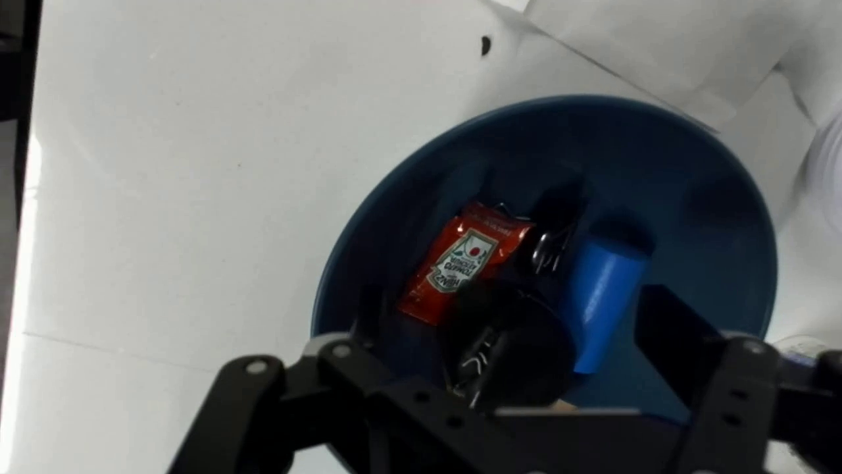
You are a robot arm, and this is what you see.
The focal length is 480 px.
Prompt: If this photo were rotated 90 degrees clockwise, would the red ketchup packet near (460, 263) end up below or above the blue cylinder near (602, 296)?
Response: above

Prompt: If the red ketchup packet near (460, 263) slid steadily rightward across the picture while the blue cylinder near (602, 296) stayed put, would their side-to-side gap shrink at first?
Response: yes

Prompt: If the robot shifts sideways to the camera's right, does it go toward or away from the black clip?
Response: toward

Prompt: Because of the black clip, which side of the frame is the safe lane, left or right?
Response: left

